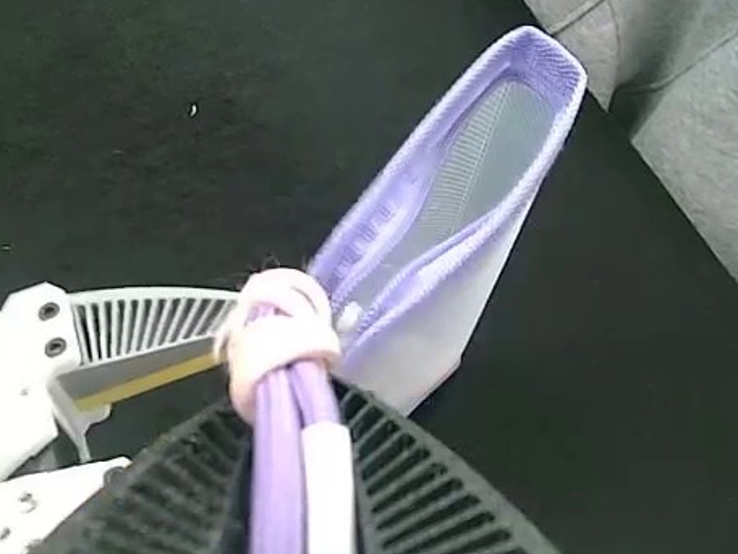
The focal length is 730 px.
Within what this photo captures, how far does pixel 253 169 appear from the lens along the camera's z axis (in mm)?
427

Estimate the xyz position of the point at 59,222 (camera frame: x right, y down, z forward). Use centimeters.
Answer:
(-16.3, -2.9, 38.4)

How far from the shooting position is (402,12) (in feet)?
1.68

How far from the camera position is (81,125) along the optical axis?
411 mm

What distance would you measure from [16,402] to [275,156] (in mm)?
285

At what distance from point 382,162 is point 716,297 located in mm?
230

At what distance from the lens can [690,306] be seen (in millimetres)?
470

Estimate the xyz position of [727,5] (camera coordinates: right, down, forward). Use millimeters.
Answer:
(236, -179, 493)

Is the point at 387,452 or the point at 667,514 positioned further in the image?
the point at 667,514

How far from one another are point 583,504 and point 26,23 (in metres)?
0.42

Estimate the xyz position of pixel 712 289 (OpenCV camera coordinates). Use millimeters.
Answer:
(220, 8, 480)

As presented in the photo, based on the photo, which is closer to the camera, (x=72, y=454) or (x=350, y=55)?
(x=72, y=454)

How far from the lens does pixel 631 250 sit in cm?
47.7

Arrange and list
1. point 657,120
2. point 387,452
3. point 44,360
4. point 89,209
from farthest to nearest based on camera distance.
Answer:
point 657,120 → point 89,209 → point 44,360 → point 387,452

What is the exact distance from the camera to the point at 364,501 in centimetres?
9.9

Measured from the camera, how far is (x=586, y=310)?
1.465ft

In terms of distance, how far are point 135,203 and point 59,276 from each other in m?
0.06

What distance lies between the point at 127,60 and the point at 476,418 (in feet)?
0.96

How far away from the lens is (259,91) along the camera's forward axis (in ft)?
1.48

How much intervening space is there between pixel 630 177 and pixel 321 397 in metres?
0.44

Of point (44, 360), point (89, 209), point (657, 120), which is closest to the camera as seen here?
point (44, 360)

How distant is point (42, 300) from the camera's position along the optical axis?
0.620 ft

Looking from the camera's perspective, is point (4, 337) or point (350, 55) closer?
point (4, 337)
